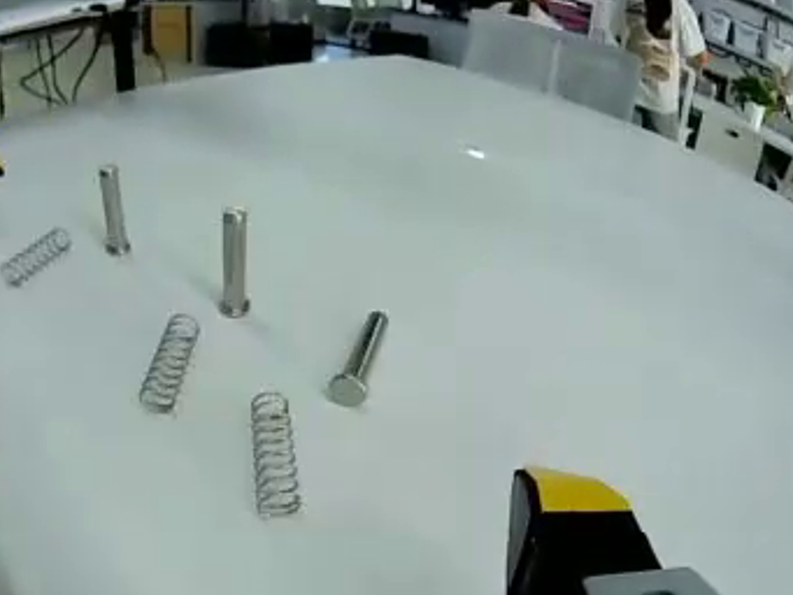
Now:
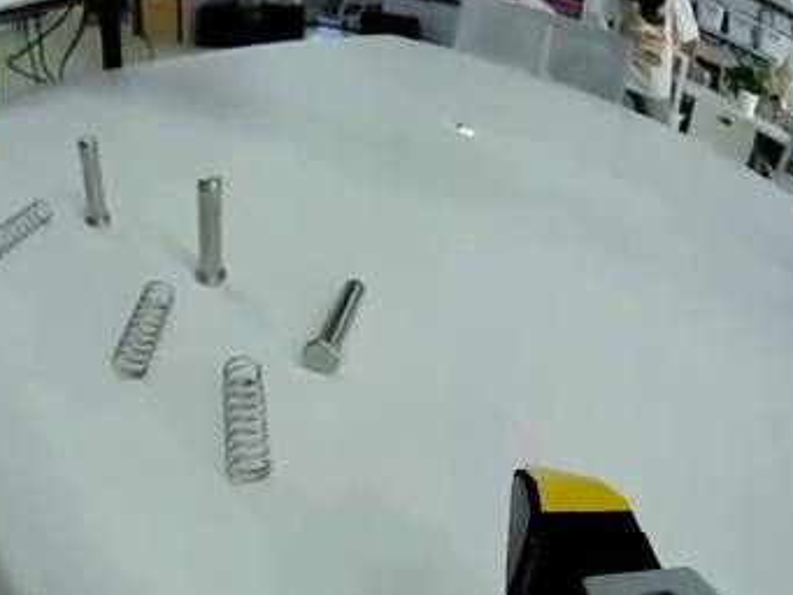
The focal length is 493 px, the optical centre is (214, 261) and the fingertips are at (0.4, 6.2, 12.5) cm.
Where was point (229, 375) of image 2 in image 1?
[256, 410]
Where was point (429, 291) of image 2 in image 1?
[448, 321]
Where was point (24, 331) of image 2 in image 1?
[46, 362]
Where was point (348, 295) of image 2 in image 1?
[372, 327]
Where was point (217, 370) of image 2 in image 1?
[245, 405]
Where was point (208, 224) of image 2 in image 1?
[232, 256]
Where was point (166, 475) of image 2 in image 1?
[195, 510]
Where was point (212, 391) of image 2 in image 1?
[241, 426]
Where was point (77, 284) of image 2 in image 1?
[98, 315]
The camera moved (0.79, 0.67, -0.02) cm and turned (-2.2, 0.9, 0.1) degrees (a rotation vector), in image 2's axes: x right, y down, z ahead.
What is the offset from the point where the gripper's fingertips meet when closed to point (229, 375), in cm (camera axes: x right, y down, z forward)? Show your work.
In image 1: (256, 410)
Lens distortion: small
With the camera's turn undone = (256, 410) rotated by (2.2, -0.9, -0.1) degrees = (248, 389)
Parallax in x = 248 − 229 = 19 px
Pixels from centre = 248 − 214 = 34 px
Depth = (focal length × move right − pixels from centre × move ahead) / parallax = (493 × 0.79 − 34 × (-0.02)) / 19 = (389.47 − (-0.68)) / 19 = 390.15 / 19 = 20.5 cm
Right of the camera = (x − centre x) × depth / focal length = (229 − 214) × 20.5 / 493 = 0.6 cm
Down from the camera = (y − centre y) × depth / focal length = (375 − 261) × 20.5 / 493 = 4.7 cm
From the fingertips = (right, down, depth) − fingertips = (0.6, 4.7, 20.5) − (0.4, 6.2, 12.5) = (0.2, -1.5, 8.0) cm
If I closed now, would that point be between the fingertips? no
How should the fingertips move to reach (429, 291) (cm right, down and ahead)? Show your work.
In image 1: (448, 321)
Lens distortion: too large to triangulate
Depth by eye ≈ 25.1 cm
Right of the camera ≈ 11.7 cm
Down from the camera ≈ 1.6 cm
From the fingertips = (right, down, depth) − fingertips = (11.7, 1.6, 25.1) − (0.4, 6.2, 12.5) = (11.3, -4.6, 12.6) cm
If I closed now, would that point be between the fingertips? no
